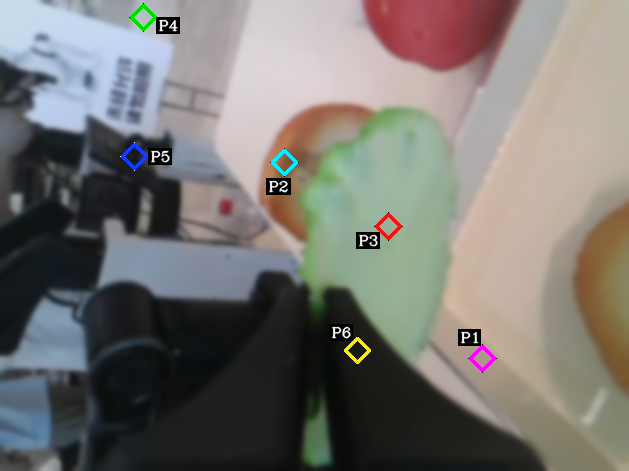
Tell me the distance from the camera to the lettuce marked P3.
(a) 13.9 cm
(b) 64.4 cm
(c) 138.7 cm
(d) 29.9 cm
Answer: (a) 13.9 cm
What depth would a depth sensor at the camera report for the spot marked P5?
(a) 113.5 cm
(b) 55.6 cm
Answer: (a) 113.5 cm
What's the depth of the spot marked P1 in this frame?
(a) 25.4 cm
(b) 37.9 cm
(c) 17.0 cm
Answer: (a) 25.4 cm
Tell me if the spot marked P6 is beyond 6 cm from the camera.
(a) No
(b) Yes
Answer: (b) Yes
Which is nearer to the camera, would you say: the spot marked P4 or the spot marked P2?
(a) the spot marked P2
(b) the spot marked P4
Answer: (a) the spot marked P2
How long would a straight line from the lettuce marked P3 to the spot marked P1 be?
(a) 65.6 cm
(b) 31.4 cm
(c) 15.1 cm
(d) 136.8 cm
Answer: (c) 15.1 cm
